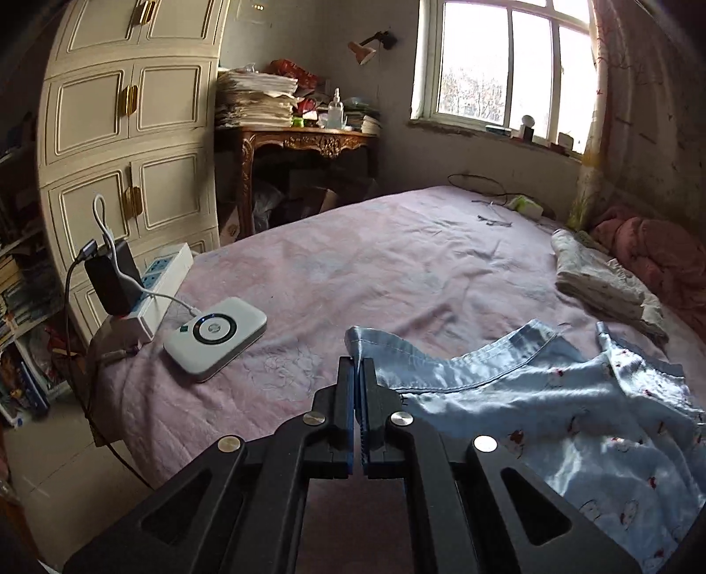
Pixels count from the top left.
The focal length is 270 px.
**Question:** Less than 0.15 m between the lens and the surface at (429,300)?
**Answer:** no

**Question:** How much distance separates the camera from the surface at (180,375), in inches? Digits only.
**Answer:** 7.2

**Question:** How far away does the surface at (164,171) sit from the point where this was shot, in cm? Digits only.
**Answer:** 65.1

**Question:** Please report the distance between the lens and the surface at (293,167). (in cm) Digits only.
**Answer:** 127.2

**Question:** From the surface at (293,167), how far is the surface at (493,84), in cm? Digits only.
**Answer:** 123.9

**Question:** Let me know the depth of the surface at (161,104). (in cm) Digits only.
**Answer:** 52.7

